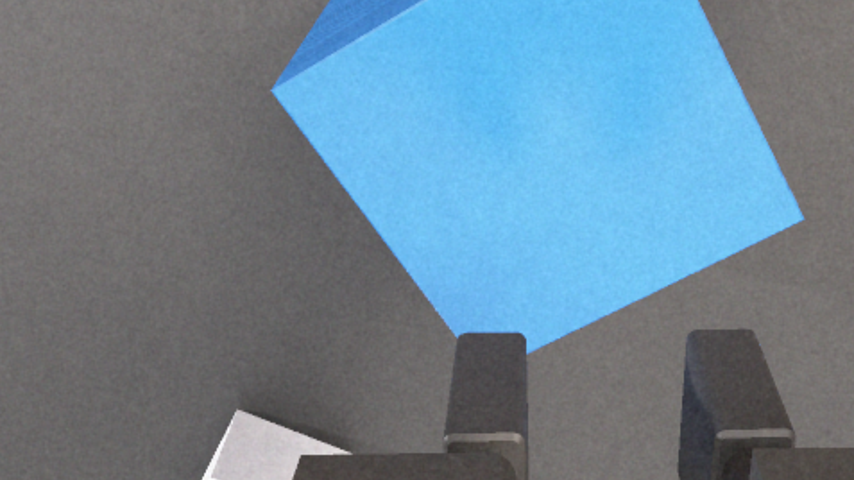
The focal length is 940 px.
The gripper, to aim squarely at the cube at (x=538, y=108), must move in the image up.
Compared with the fingertips, the cube at (x=538, y=108) sits off to the side by 0.007 m to the left.
Only counting the approach direction, the cube at (x=538, y=108) is forward of the fingertip plane by 0.044 m.
